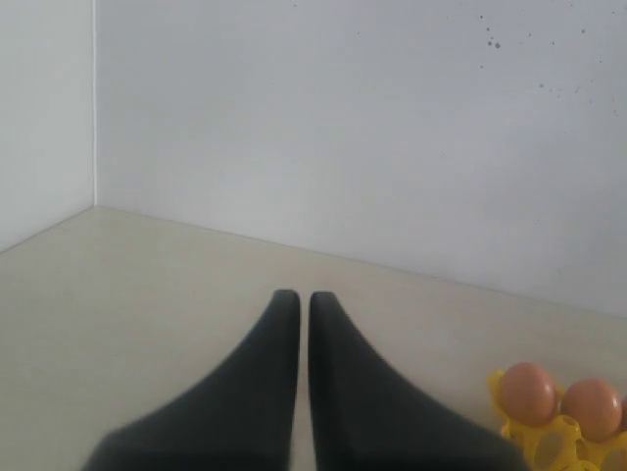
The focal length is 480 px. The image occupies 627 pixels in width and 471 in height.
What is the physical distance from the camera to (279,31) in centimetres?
62.4

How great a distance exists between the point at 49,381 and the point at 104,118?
44.0 cm

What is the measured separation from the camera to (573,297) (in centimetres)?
66.0

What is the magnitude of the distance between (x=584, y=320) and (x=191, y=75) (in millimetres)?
617

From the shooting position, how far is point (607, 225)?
0.620m

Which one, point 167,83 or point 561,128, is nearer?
point 561,128

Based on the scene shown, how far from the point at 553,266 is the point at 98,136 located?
26.96 inches

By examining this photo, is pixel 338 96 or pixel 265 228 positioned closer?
pixel 338 96

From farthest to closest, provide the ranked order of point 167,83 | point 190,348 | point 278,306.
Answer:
point 167,83 → point 190,348 → point 278,306

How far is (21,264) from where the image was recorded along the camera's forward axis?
22.83 inches

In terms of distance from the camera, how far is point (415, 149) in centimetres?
64.0

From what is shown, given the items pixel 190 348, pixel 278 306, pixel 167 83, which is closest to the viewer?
pixel 278 306

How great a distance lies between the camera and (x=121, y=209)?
30.82 inches

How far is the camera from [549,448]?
0.358 metres

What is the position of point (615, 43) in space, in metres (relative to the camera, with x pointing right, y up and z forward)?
(0.342, 0.191, 0.548)

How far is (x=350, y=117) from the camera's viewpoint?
64.3 centimetres

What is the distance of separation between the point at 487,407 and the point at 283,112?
432 millimetres

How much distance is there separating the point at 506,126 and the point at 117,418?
0.528 meters

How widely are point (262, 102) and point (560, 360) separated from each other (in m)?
0.480

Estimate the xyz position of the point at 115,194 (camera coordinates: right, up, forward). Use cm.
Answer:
(-31.6, 3.0, 77.9)

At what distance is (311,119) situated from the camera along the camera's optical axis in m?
0.656

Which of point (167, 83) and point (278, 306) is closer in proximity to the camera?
point (278, 306)

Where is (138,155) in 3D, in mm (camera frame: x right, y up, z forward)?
(-266, 89, 744)
